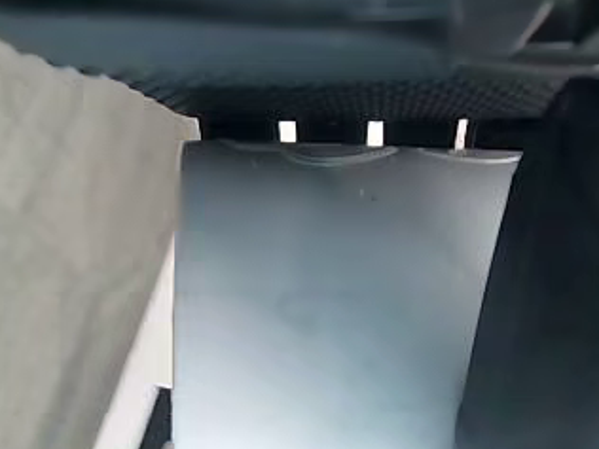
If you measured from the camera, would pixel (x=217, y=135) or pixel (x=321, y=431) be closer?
pixel (x=321, y=431)
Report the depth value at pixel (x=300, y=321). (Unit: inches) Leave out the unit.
3.3
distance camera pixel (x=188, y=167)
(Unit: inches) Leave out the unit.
3.7
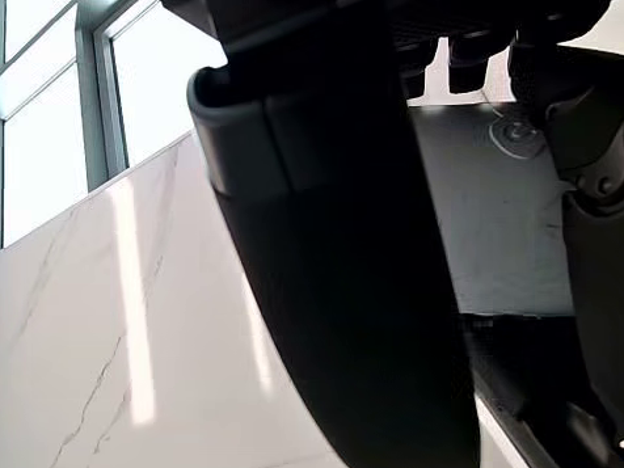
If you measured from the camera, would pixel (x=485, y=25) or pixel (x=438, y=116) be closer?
pixel (x=485, y=25)
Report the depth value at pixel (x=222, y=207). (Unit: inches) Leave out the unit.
2.2
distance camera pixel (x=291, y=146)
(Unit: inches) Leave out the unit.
1.9
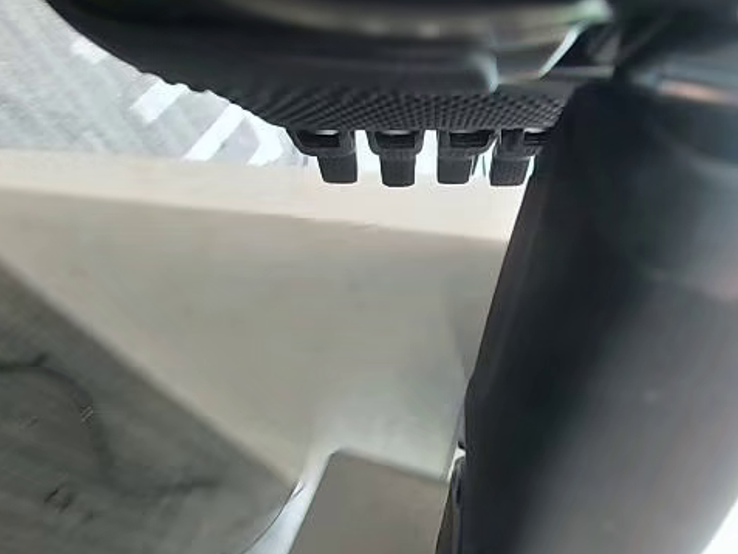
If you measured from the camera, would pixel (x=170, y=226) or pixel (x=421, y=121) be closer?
pixel (x=421, y=121)
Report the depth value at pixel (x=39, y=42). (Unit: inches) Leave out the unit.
29.6
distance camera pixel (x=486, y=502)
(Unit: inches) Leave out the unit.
2.7
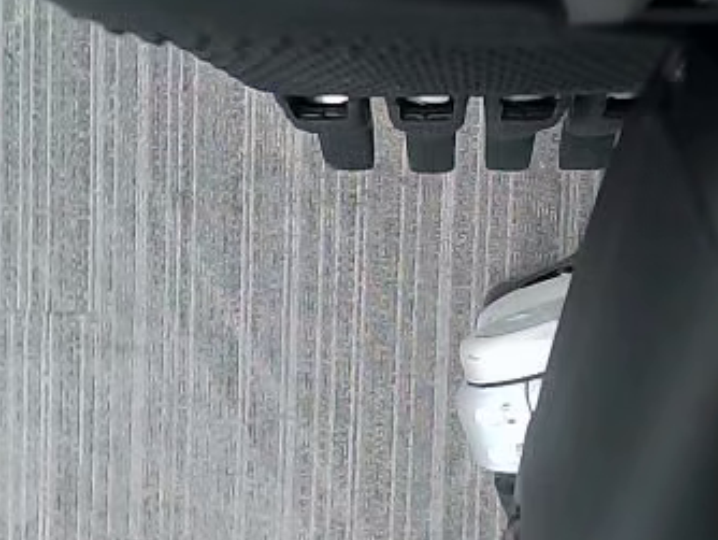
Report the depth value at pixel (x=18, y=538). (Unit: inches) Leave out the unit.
28.6
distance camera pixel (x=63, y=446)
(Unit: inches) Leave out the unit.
28.0
